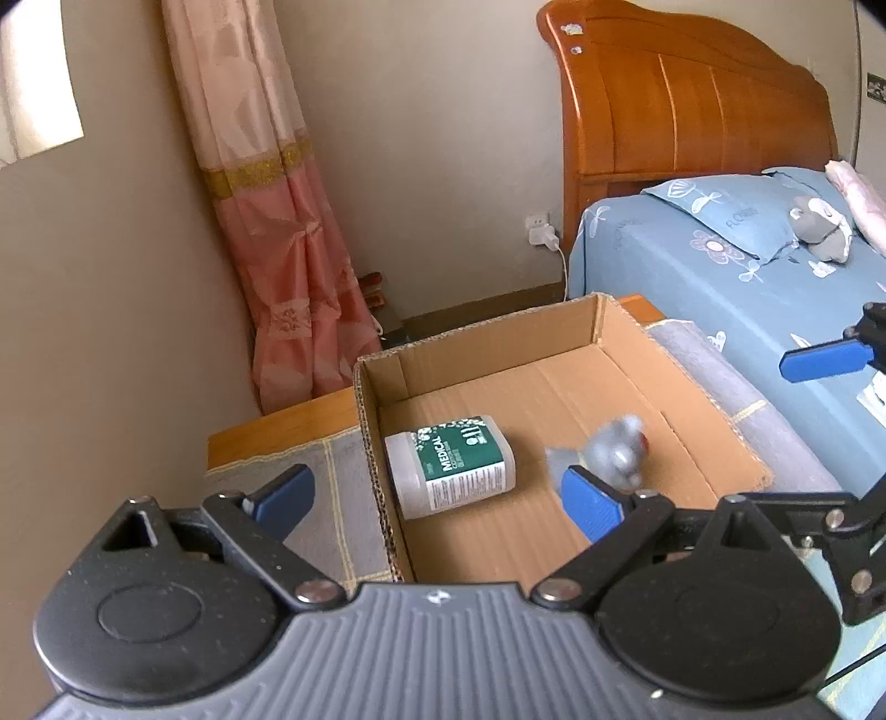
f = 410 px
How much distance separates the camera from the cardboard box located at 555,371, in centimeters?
about 39.8 centimeters

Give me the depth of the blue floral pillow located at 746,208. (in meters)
about 0.784 meters

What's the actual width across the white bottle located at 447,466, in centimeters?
about 8.2 centimeters

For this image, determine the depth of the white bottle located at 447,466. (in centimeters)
about 26.9 centimeters

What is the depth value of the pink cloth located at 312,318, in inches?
about 33.0 inches

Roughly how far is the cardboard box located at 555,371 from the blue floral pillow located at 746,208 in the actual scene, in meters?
about 0.891 meters

